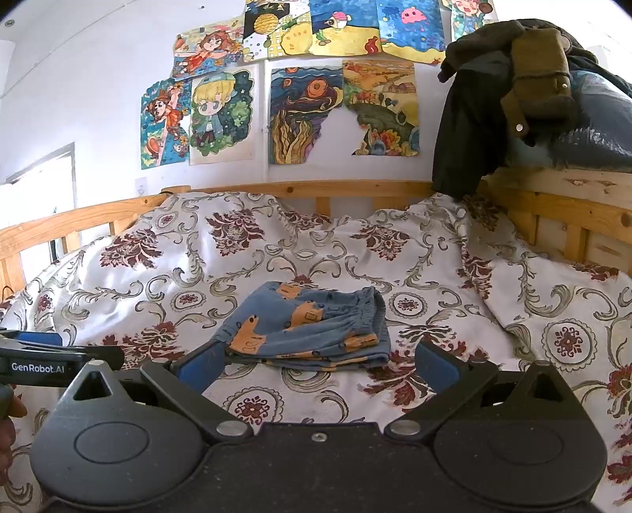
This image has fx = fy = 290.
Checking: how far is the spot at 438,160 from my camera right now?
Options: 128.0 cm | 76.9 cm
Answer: 76.9 cm
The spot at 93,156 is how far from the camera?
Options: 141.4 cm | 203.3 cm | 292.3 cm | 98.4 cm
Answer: 98.4 cm
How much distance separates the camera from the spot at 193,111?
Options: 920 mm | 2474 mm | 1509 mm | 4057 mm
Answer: 920 mm
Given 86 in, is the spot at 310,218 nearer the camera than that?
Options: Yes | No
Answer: Yes
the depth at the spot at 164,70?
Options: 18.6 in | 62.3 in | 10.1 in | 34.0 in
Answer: 34.0 in
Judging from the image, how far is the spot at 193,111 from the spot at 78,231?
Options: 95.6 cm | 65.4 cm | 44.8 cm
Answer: 65.4 cm
